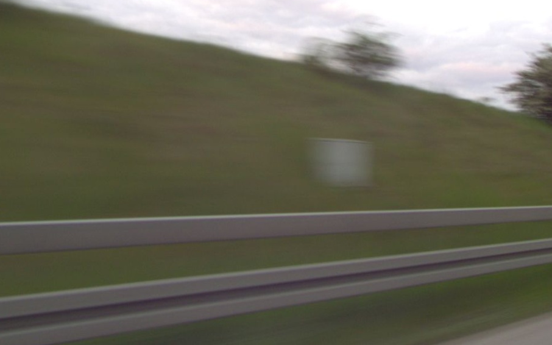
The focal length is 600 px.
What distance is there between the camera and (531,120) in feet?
97.8

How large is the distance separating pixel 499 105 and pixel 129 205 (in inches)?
1018

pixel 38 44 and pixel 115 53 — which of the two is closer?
pixel 38 44

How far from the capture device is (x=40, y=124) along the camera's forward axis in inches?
392

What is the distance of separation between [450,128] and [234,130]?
37.6ft

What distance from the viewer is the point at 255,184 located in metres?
10.8

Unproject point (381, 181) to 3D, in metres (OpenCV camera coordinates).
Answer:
(2.33, 0.21, 13.53)

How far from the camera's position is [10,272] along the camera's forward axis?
20.8ft

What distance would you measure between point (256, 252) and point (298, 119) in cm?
670

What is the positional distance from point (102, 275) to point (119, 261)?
21.1 inches

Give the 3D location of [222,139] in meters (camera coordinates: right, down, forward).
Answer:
(-1.05, -0.62, 11.82)

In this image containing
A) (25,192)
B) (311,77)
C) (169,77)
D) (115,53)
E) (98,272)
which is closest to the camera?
(98,272)

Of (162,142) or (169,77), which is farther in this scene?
(169,77)

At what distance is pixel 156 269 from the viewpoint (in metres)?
7.19

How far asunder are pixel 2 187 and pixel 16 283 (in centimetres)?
208

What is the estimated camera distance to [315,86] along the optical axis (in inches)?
769

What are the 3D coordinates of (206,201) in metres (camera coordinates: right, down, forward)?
(-1.10, 0.44, 9.50)

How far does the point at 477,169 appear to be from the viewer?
17.9 m

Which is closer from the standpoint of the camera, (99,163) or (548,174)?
(99,163)

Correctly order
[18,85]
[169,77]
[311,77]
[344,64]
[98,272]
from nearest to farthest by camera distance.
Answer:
[98,272] → [18,85] → [169,77] → [311,77] → [344,64]

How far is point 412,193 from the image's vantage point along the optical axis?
44.7ft

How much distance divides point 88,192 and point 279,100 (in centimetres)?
903

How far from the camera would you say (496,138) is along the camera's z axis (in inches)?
911
